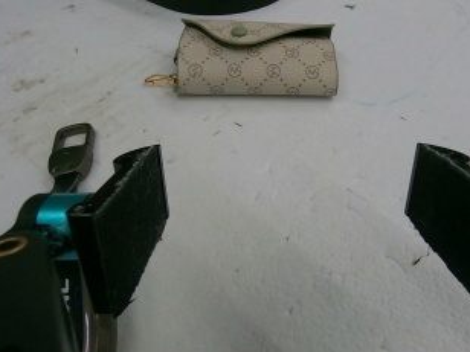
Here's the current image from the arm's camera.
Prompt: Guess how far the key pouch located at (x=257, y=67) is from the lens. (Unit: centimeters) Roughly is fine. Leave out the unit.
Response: 21

